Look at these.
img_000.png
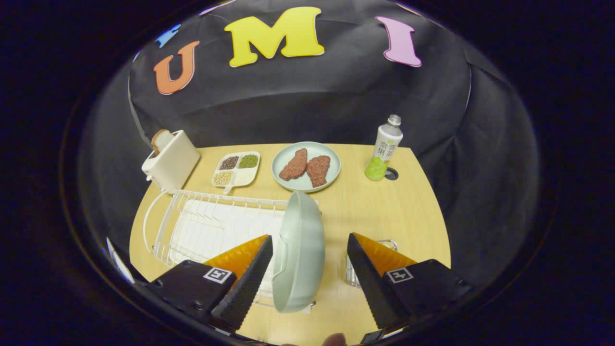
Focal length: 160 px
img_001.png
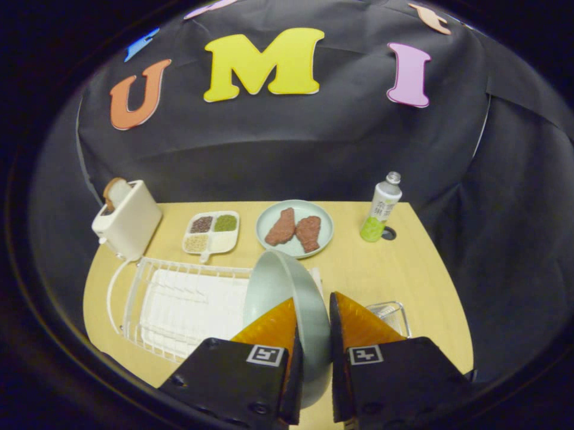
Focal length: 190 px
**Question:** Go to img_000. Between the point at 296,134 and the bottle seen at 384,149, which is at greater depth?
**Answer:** Of the two, the point at 296,134 and the bottle seen at 384,149, the farther is the point at 296,134.

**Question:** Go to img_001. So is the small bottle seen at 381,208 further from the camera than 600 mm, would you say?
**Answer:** no

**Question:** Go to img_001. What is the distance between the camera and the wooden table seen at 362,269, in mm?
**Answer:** The estimated depth of the wooden table seen at 362,269 from the camera is 414 mm.

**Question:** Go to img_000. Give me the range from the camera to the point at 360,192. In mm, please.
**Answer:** The estimated depth of the point at 360,192 from the camera is 407 mm.

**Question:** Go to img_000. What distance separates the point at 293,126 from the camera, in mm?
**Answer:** Looking through the camera, the point at 293,126 is about 623 mm away.

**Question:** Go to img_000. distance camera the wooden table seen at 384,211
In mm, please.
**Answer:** Judging by eye, the wooden table seen at 384,211 is 358 mm from the camera.

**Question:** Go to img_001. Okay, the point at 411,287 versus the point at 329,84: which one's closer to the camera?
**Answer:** Looking at the point at 411,287 and the point at 329,84, what sits nearer the lens is the point at 411,287.

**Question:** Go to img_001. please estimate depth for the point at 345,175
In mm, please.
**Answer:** The z-distance from the camera to the point at 345,175 is 668 mm.

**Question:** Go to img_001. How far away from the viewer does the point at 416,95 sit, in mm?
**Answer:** Measured from the camera, the point at 416,95 is 399 mm away.

